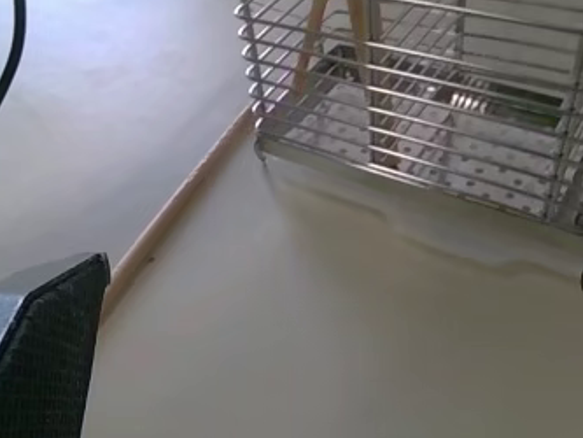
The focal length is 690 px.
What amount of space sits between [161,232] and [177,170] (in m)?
0.046

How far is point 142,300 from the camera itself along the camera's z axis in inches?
11.65

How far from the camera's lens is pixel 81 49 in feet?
1.507

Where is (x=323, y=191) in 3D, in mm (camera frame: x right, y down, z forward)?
(15, -13, 335)

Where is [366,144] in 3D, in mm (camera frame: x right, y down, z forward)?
(33, -33, 312)

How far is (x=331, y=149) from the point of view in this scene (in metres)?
0.344

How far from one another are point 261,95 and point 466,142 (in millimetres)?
100

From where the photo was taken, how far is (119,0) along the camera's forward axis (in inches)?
19.85

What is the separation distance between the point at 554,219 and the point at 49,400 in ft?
0.841

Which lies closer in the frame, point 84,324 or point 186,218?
point 84,324

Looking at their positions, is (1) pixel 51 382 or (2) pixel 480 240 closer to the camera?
(1) pixel 51 382

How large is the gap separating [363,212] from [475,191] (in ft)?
0.165

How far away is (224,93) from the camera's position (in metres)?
0.405

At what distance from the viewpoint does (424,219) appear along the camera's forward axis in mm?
315

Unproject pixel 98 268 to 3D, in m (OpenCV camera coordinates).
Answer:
(-0.028, 0.007, 0.098)

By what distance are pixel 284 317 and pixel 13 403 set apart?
0.717 ft

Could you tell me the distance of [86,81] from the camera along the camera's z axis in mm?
429

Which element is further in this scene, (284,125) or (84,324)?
(284,125)

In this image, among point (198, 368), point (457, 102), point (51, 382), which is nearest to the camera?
point (51, 382)

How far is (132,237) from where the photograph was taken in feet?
1.063

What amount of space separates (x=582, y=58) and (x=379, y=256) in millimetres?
111

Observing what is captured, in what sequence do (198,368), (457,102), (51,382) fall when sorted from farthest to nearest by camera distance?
(457,102) → (198,368) → (51,382)

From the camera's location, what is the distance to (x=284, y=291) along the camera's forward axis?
293 millimetres
